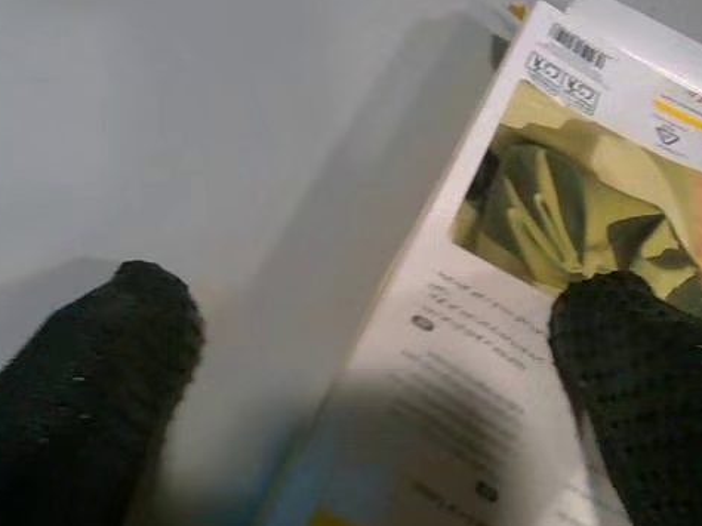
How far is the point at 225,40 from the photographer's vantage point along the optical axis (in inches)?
5.26

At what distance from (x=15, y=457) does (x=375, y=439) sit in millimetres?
47

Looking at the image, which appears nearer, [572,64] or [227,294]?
[227,294]

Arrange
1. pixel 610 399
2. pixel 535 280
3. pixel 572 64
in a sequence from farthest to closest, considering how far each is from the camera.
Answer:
pixel 572 64 → pixel 535 280 → pixel 610 399

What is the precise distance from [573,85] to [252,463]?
0.11 metres

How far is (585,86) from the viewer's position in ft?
0.47

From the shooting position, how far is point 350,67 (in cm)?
14.8

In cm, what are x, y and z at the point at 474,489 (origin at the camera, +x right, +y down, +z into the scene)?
(1.8, 3.3, 8.8)

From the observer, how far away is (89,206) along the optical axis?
0.10 metres

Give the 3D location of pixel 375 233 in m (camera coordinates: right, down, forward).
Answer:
(0.005, -0.007, 0.131)

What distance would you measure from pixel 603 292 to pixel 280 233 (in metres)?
0.06

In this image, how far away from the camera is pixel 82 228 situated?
0.338 feet

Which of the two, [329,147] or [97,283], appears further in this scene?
[329,147]

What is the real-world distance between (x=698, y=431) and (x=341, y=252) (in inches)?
2.86

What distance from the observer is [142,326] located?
0.257 feet

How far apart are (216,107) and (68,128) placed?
0.03 metres

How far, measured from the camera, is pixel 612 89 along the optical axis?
0.15 metres

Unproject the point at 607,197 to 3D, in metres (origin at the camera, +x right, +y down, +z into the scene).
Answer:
(0.053, -0.013, 0.124)

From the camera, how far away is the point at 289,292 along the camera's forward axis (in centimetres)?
11.6

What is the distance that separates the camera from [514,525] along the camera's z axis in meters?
0.09

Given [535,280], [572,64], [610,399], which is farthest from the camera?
[572,64]

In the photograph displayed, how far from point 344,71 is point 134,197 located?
2.53 inches
